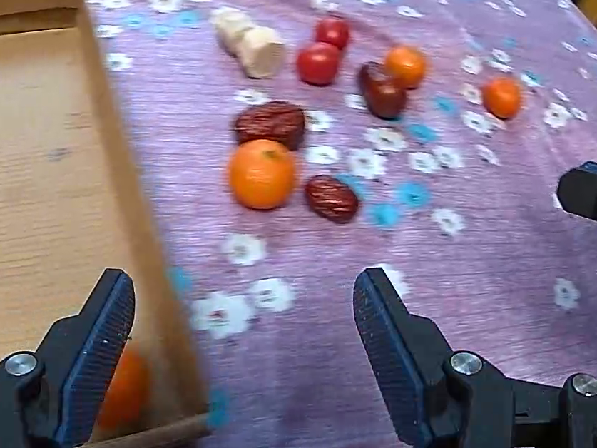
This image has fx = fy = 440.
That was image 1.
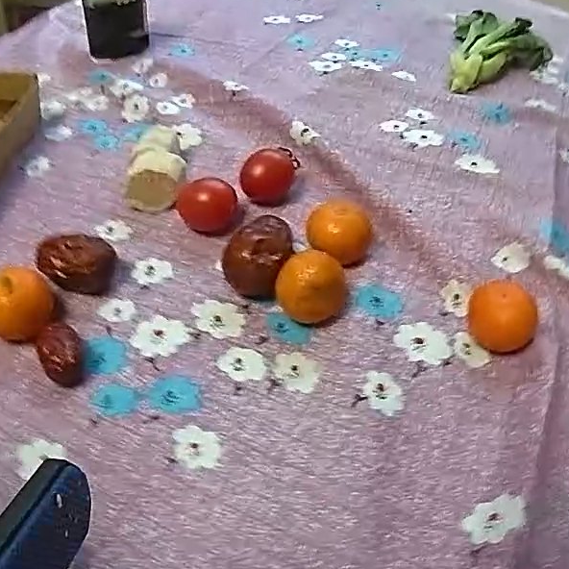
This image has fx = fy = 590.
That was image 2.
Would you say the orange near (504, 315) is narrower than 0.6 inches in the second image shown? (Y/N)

N

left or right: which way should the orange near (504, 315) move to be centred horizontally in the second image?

left

